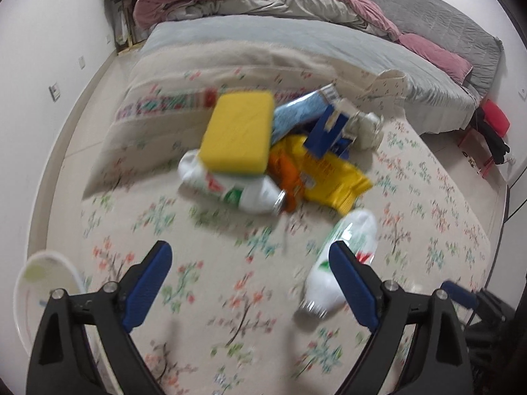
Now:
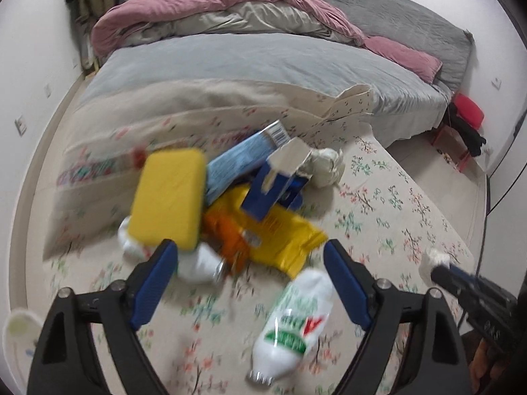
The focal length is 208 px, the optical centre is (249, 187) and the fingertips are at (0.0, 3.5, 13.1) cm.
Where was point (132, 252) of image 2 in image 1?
[192, 182]
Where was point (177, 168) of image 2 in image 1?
[251, 105]
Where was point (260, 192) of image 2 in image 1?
[323, 130]
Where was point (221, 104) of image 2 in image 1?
[284, 65]
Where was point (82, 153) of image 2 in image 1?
[152, 88]
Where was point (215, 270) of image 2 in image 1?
[277, 200]
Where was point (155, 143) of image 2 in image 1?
[225, 87]
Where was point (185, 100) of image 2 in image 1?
[253, 57]
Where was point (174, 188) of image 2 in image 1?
[247, 120]
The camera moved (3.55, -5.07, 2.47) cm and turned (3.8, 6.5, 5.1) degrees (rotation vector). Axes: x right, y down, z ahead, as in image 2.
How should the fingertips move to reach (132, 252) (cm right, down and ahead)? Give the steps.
Match in image 1: (192, 182)
Lens distortion: too large to triangulate
Depth ≈ 18.1 cm
Right of the camera ≈ -11.9 cm
Down from the camera ≈ 6.6 cm
Offset = (right, down, depth) − fingertips = (-11.9, 6.6, 18.1) − (0.0, 3.5, 13.1) = (-11.9, 3.1, 5.0) cm
Between the fingers? no
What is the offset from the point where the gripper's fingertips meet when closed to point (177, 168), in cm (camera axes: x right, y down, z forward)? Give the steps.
Match in image 1: (251, 105)
Lens distortion: too large to triangulate
Depth ≈ 17.0 cm
Right of the camera ≈ -6.2 cm
Down from the camera ≈ -1.6 cm
Offset = (right, down, depth) − fingertips = (-6.2, -1.6, 17.0) − (0.0, 3.5, 13.1) = (-6.2, -5.1, 3.9) cm
Between the fingers? no
